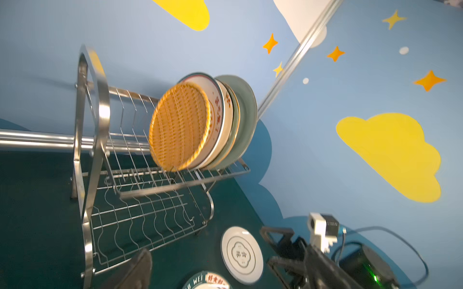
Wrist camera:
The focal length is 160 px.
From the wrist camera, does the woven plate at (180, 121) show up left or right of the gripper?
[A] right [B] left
[B]
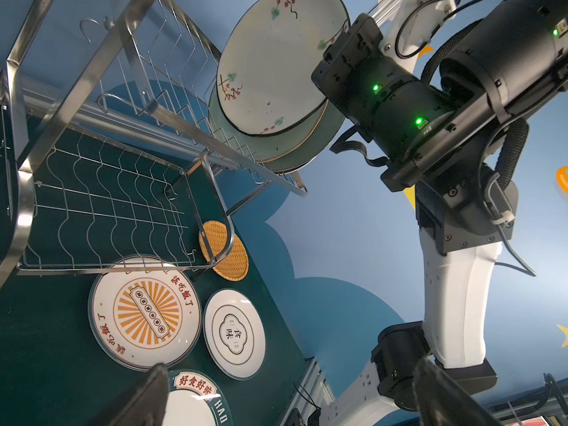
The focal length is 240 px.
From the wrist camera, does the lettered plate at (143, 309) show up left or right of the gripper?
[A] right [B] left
[B]
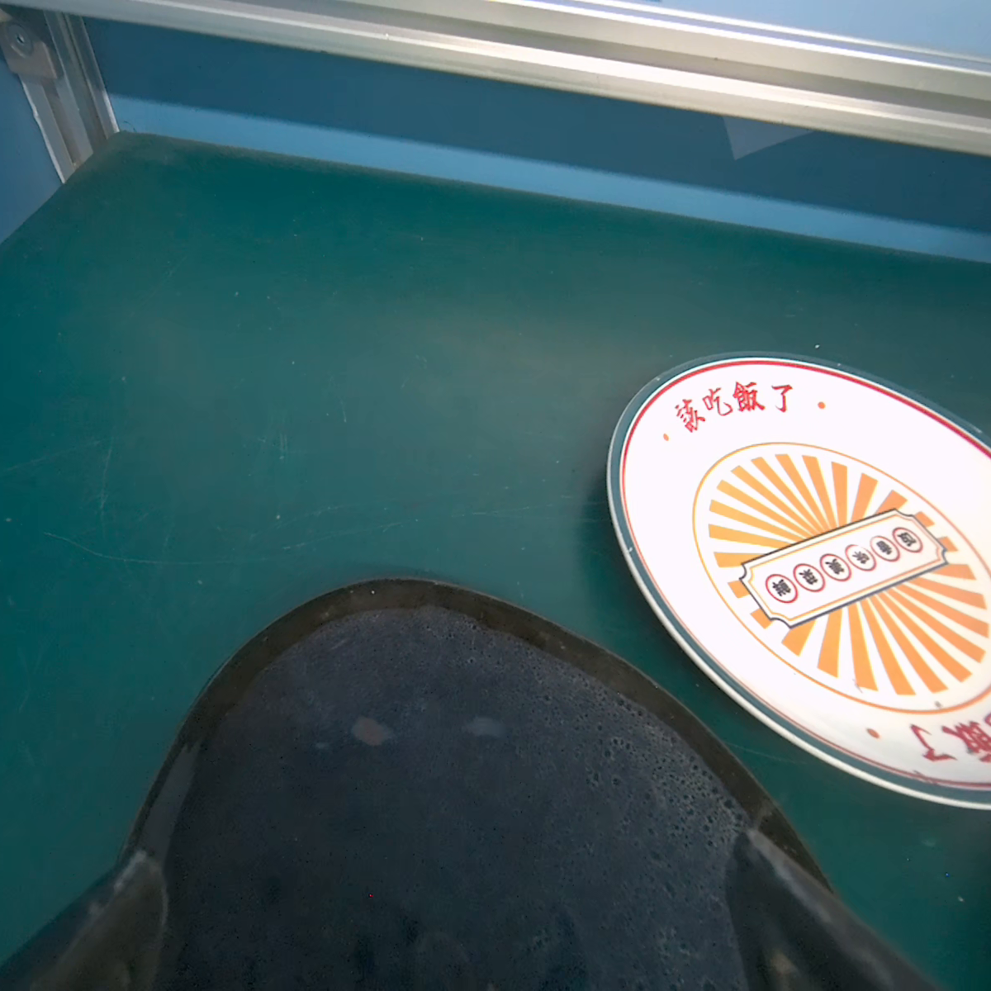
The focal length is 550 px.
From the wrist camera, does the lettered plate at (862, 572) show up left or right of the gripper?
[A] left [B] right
[B]
